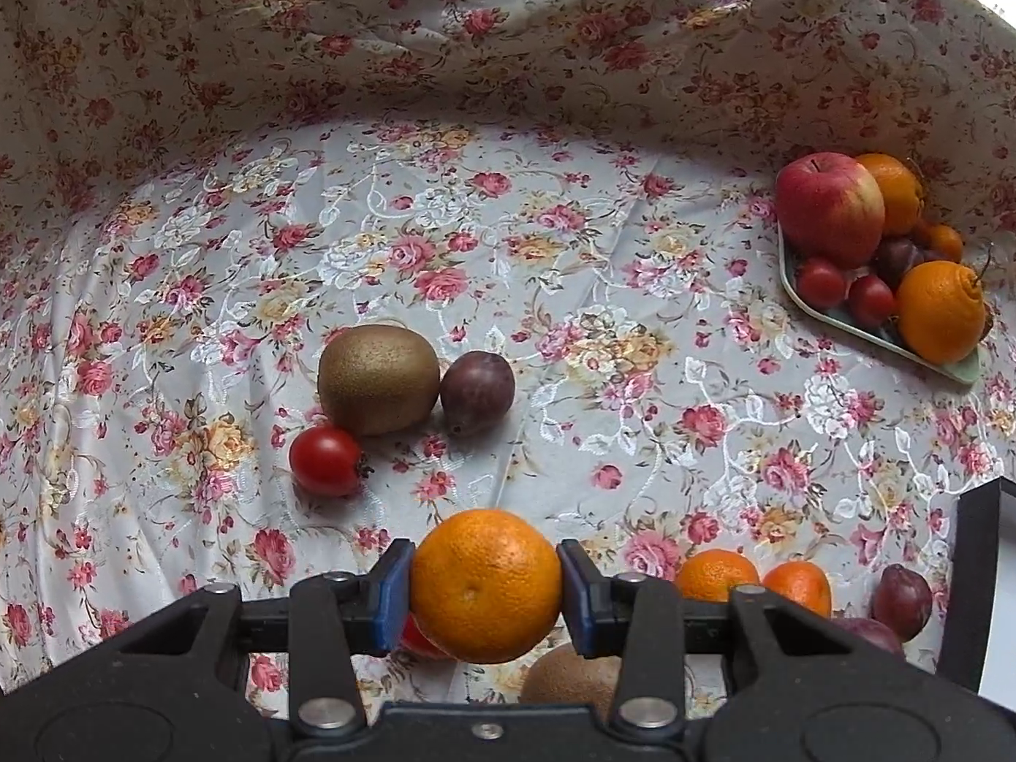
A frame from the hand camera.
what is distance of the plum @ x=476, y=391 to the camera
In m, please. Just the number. 0.241
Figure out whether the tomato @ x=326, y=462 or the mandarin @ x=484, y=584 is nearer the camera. mandarin
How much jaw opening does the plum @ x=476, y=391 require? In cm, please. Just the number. 3.5
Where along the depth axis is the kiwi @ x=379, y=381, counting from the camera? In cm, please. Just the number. 23.1
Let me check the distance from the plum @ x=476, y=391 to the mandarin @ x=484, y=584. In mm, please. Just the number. 133
